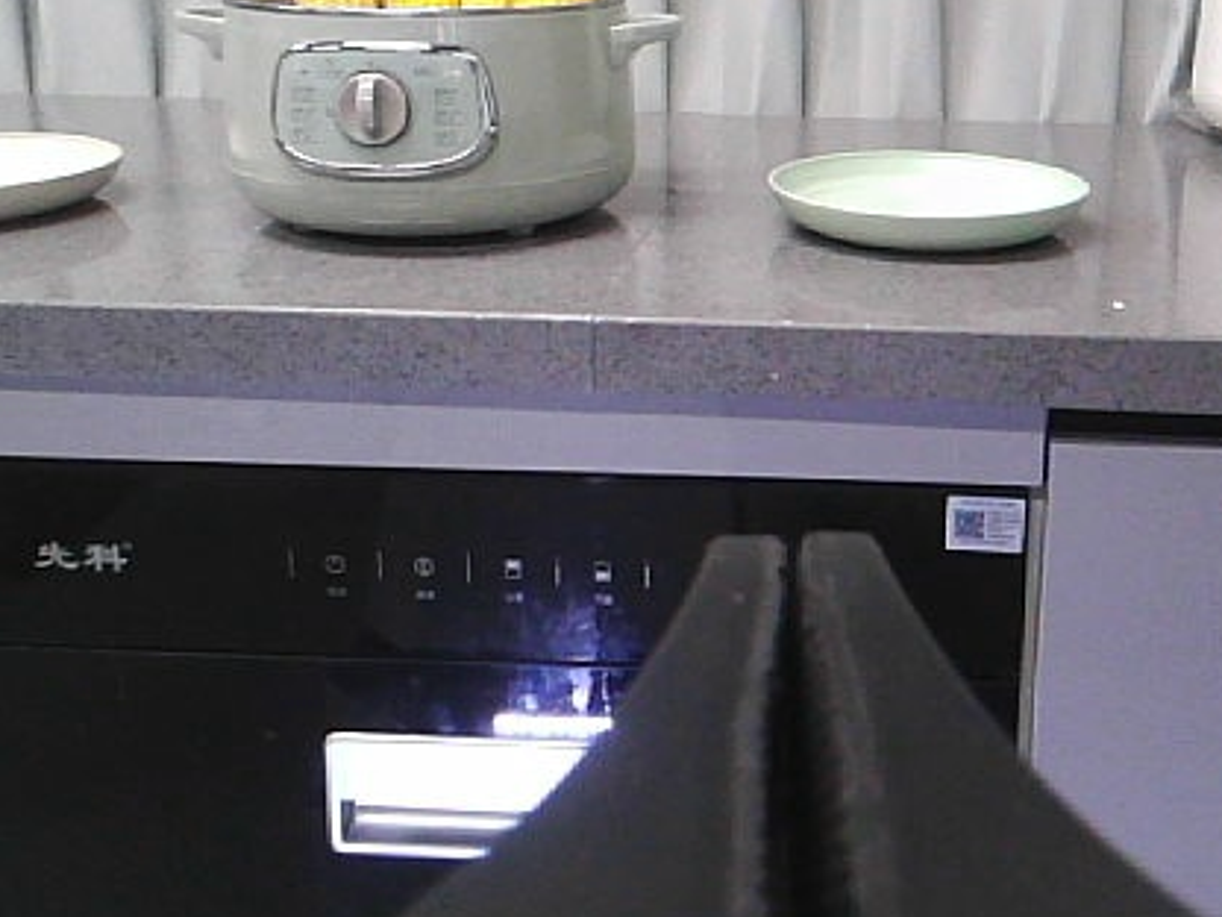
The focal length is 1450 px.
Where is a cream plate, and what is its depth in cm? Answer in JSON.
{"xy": [976, 192], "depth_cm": 95.7}
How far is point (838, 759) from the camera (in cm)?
8.7
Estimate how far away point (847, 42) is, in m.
1.327
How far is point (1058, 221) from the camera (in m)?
0.848
